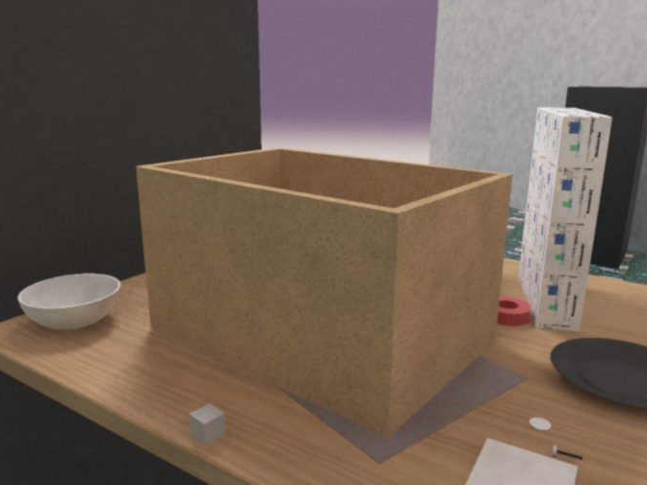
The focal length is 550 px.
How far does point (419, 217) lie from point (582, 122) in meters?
0.32

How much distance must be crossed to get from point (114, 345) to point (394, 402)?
0.38 m

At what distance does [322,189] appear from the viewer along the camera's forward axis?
32.80 inches

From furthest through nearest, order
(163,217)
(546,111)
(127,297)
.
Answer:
1. (127,297)
2. (546,111)
3. (163,217)

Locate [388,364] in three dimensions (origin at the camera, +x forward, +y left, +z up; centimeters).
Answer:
(50.6, -6.0, -11.2)

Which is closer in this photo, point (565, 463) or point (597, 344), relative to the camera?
point (565, 463)

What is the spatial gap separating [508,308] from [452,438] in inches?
13.03

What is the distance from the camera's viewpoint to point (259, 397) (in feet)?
1.95

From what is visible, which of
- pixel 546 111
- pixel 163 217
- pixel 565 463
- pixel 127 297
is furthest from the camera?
pixel 127 297

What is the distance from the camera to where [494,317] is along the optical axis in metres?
0.70

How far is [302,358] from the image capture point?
0.58 m

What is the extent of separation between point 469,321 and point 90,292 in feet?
1.79

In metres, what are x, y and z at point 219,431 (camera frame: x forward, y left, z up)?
(0.527, 0.098, -0.180)

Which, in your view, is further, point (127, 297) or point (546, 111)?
point (127, 297)

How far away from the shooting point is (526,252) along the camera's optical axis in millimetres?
891

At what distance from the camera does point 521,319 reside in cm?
76.7

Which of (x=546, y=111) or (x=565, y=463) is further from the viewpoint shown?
(x=546, y=111)

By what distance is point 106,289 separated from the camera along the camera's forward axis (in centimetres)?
81.5

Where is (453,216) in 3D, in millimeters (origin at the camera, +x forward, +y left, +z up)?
(551, -130, 26)

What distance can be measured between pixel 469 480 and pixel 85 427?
2.712 ft

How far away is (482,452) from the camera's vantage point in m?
0.51

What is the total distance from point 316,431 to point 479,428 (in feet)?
0.53

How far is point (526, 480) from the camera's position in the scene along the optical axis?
0.47 meters
